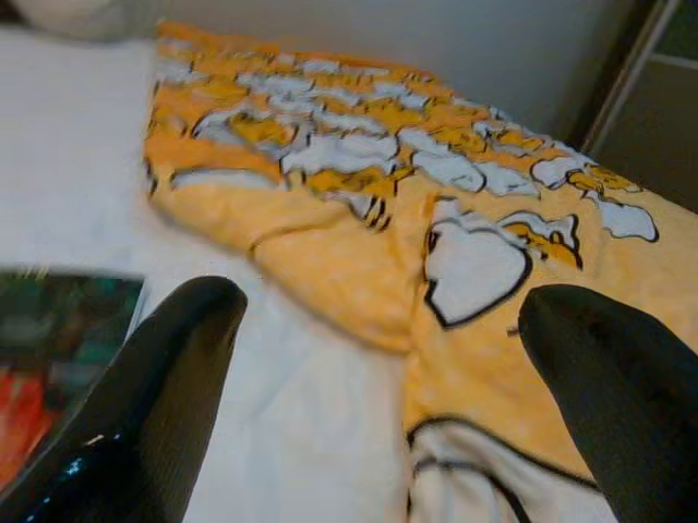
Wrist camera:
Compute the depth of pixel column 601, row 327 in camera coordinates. 7.7 centimeters.
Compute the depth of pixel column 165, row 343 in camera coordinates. 6.9 centimeters.
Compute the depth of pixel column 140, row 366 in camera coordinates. 6.4 centimeters.
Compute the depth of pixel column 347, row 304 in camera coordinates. 33.3 centimeters.
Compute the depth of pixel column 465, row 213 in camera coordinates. 41.7 centimeters.
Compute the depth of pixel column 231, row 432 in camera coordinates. 25.2 centimeters.
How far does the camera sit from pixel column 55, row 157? 48.3 centimeters.
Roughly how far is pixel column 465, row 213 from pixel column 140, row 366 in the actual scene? 38.4 centimeters.
